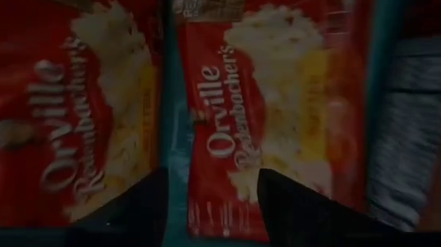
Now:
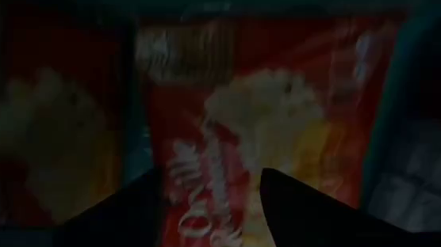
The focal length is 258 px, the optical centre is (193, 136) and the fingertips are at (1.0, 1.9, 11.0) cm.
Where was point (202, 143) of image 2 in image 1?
[224, 70]
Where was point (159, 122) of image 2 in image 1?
[190, 52]
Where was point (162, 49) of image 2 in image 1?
out of view
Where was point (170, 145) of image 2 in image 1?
[198, 71]
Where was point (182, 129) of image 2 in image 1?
[208, 58]
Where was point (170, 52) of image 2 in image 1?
out of view
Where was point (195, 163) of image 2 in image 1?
[219, 88]
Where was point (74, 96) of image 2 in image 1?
[130, 29]
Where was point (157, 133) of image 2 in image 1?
[188, 62]
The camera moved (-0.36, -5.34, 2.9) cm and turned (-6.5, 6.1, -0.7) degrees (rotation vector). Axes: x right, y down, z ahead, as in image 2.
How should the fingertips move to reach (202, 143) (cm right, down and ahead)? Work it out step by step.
Same point in image 1: (224, 70)
Lens distortion: small
With the camera's turn undone = (224, 70) rotated by (6.5, -6.1, 0.7) degrees = (198, 39)
Shift in y = 39 - 143 = -104 px
Pixels from centre = 39 - 136 = -97 px
Depth = (focal length * move down - pixels from centre * move ahead) / shift = (258 * (-5.34) - (-97) * 2.9) / (-104) = (-1377.72 - (-281.3)) / (-104) = -1096.42 / (-104) = 10.5 cm
Right of the camera = (x - centre x) * depth / focal length = (202 - 193) * 10.5 / 258 = 0.4 cm
Down from the camera = (y - centre y) * depth / focal length = (143 - 136) * 10.5 / 258 = 0.3 cm
Offset = (right, down, depth) - fingertips = (0.4, 0.3, 10.5) - (1.0, 1.9, 11.0) = (-0.6, -1.6, -0.5) cm
Would the fingertips close on that exact spot? maybe
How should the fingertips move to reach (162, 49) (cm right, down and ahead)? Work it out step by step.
Same point in image 1: out of view, so can't triangulate
Estimated depth ~ 10.3 cm
Right of the camera = (x - centre x) * depth / focal length = (162 - 193) * 10.3 / 258 = -1.2 cm
Down from the camera = (y - centre y) * depth / focal length = (49 - 136) * 10.3 / 258 = -3.5 cm
Offset = (right, down, depth) - fingertips = (-1.2, -3.5, 10.3) - (1.0, 1.9, 11.0) = (-2.2, -5.4, -0.7) cm
Would the fingertips close on that exact spot? no
